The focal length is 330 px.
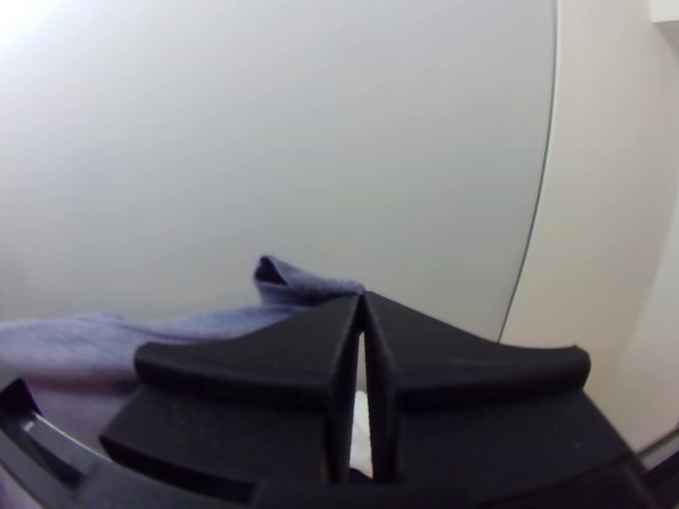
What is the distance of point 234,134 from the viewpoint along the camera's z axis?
20.62 inches

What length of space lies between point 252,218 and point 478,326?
614 mm

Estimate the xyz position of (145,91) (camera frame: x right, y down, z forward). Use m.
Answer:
(-0.364, -0.282, 0.461)

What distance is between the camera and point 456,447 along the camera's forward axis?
0.111ft

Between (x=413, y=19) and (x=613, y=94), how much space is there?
0.501m

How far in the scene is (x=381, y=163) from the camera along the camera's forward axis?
587 millimetres

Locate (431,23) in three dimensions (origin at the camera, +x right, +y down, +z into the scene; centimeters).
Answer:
(17.2, -44.2, 48.8)

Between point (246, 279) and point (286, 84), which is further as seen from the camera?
point (246, 279)

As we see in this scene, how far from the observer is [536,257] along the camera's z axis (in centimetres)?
71.3

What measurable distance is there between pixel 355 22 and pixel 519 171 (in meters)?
0.481

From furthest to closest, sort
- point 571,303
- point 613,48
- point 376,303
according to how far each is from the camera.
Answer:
point 571,303, point 613,48, point 376,303

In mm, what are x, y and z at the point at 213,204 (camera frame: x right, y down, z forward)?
(-234, -88, 564)

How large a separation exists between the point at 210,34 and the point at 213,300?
0.513m

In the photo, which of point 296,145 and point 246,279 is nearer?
point 296,145

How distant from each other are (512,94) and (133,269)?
0.893 meters

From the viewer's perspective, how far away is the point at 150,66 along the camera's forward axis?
1.453ft

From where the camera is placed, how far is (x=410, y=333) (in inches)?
2.43

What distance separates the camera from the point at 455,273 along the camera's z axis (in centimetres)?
70.6

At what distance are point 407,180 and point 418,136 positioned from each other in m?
0.089

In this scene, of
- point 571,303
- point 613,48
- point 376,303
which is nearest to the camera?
point 376,303

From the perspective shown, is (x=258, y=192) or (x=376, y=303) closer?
(x=376, y=303)

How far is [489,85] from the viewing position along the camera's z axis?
0.554 meters

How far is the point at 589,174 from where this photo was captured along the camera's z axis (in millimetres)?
573
